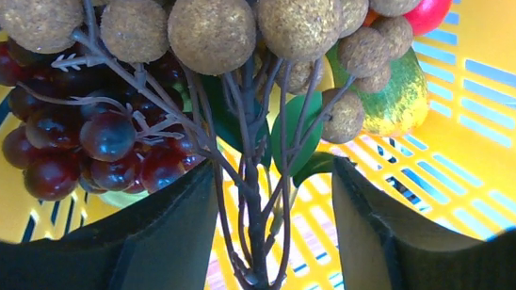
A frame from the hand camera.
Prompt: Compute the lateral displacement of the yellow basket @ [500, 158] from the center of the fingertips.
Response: Right: 0.153 m.

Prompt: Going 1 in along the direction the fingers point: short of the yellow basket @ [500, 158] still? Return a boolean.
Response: True

